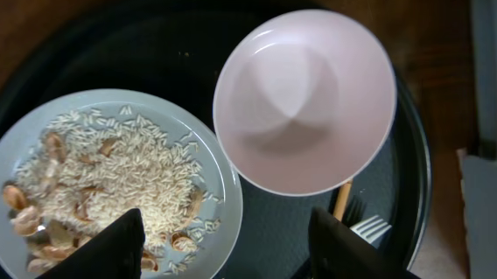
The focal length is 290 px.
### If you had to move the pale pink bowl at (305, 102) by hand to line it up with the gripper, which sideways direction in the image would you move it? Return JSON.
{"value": "left"}

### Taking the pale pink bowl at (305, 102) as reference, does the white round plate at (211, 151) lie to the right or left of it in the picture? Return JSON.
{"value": "left"}

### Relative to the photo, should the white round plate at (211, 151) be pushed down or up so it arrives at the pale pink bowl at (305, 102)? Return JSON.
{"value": "up"}

